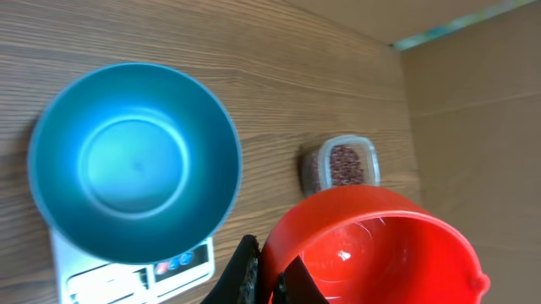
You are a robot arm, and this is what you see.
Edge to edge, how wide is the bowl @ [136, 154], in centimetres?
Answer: Roughly 16.3 centimetres
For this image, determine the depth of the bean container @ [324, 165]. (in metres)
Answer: Roughly 0.426 metres
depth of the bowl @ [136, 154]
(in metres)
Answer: Roughly 0.278 metres
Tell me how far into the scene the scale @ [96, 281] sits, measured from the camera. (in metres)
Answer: Roughly 0.257 metres
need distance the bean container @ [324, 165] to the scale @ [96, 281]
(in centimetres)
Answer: Roughly 31.6 centimetres
